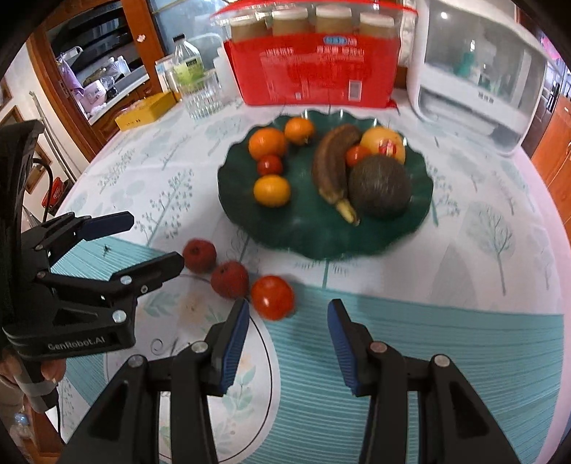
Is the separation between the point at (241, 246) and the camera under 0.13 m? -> nope
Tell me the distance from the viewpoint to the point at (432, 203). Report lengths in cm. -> 21.5
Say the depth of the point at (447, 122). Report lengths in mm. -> 292
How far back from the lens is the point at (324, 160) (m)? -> 0.207
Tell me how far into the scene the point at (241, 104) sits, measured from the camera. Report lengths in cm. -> 40.0
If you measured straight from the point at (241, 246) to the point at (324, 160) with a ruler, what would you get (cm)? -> 11.6
